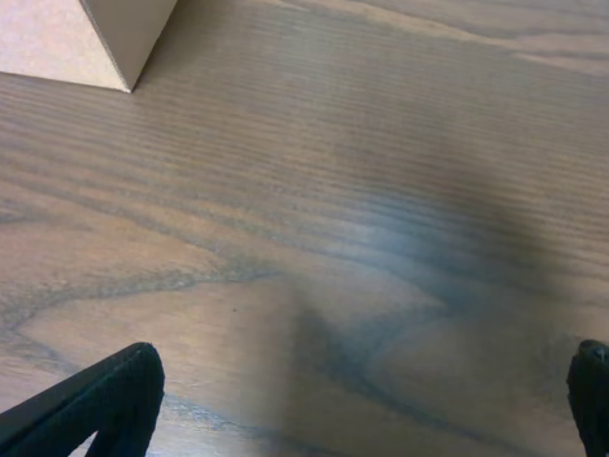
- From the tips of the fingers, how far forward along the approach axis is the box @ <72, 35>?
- 15.1 centimeters more.
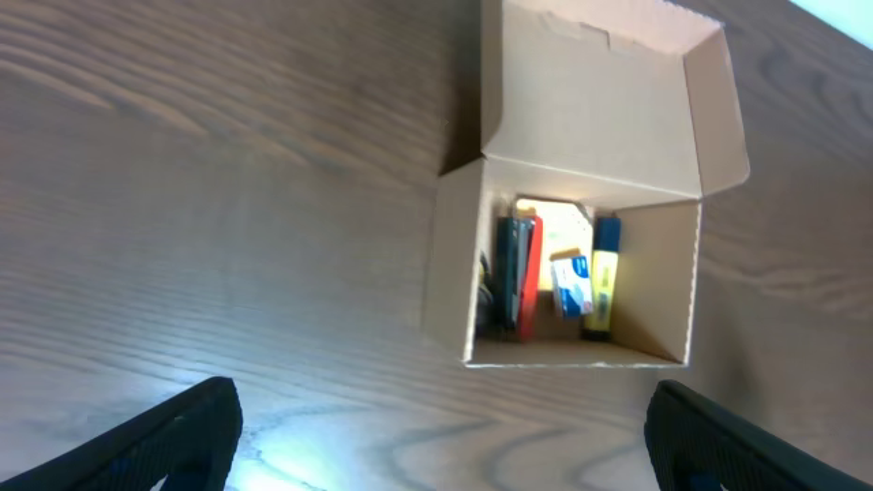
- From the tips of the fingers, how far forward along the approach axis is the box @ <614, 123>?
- 26.9 centimeters more.
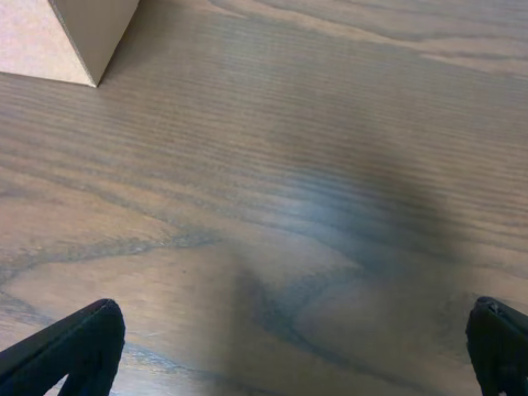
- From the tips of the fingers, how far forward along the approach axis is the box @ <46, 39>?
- 15.1 centimeters more.
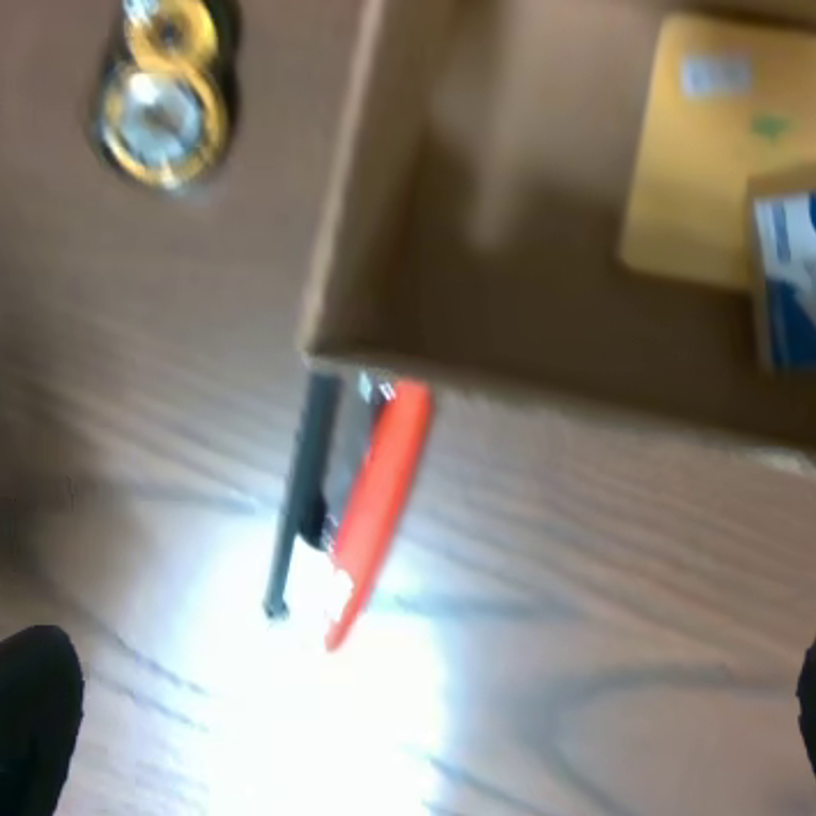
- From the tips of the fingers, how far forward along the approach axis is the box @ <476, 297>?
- 17.4 centimeters more.
